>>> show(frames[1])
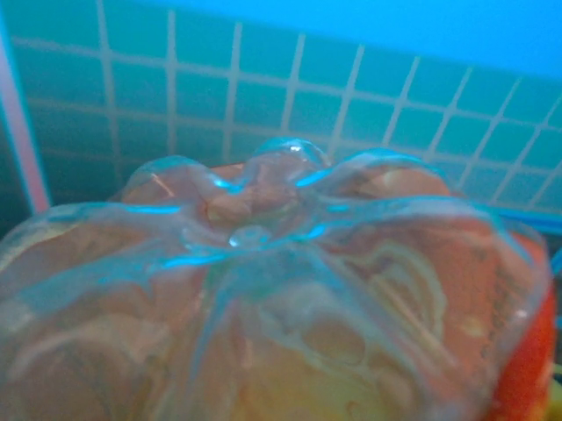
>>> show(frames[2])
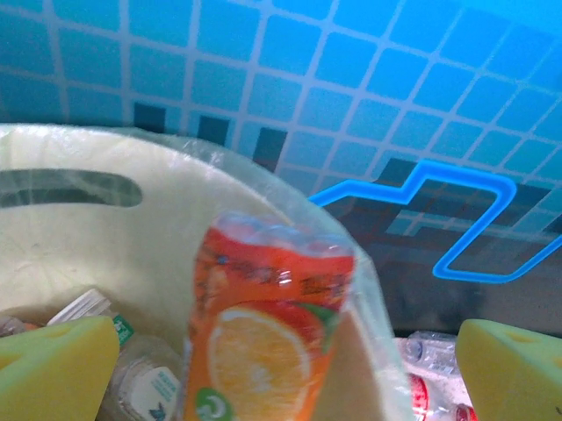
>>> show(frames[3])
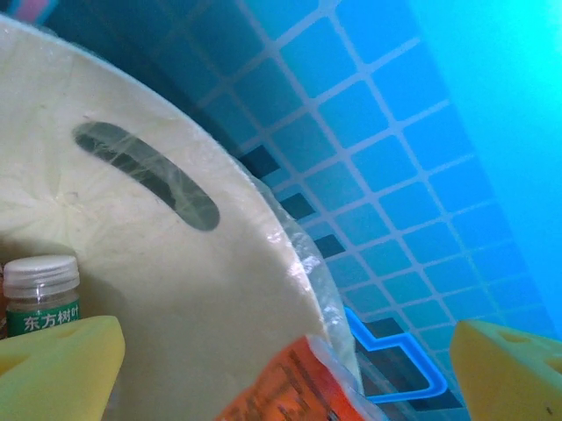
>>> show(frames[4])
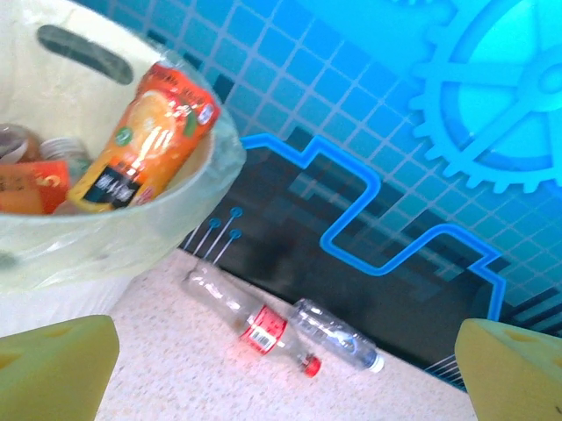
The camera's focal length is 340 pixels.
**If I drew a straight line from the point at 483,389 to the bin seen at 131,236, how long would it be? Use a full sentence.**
The bin seen at 131,236 lies at a distance from the point at 483,389 of about 19.3 cm.

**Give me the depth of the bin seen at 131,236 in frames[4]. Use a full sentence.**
Measured from the camera, the bin seen at 131,236 in frames[4] is 21.1 cm away.

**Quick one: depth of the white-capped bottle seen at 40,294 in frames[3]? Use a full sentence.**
The white-capped bottle seen at 40,294 in frames[3] appears at a camera distance of 20.9 cm.

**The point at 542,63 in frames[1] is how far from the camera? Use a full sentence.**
The camera sees the point at 542,63 in frames[1] at a depth of 22.2 cm.

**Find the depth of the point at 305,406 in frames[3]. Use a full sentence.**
The camera sees the point at 305,406 in frames[3] at a depth of 12.4 cm.

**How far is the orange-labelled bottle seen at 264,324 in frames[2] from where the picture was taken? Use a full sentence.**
Seen from the camera, the orange-labelled bottle seen at 264,324 in frames[2] lies at a depth of 11.2 cm.

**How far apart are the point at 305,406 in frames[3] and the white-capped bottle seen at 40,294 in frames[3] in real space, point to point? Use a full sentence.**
The white-capped bottle seen at 40,294 in frames[3] lies at a distance from the point at 305,406 in frames[3] of about 18.0 cm.

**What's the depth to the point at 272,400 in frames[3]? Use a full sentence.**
From the lens, the point at 272,400 in frames[3] is about 13.1 cm away.

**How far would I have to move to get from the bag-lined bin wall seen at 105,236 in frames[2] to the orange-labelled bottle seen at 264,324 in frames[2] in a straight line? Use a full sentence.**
Going straight from the bag-lined bin wall seen at 105,236 in frames[2] to the orange-labelled bottle seen at 264,324 in frames[2] covers 17.1 cm.

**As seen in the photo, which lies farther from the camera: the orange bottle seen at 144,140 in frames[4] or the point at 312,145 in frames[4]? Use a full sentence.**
Ranking the orange bottle seen at 144,140 in frames[4] and the point at 312,145 in frames[4] by depth, the farther comes out as the point at 312,145 in frames[4].

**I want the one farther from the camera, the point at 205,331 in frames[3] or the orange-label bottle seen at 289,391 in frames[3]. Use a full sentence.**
Checking the point at 205,331 in frames[3] against the orange-label bottle seen at 289,391 in frames[3], the farther from the camera turns out to be the point at 205,331 in frames[3].

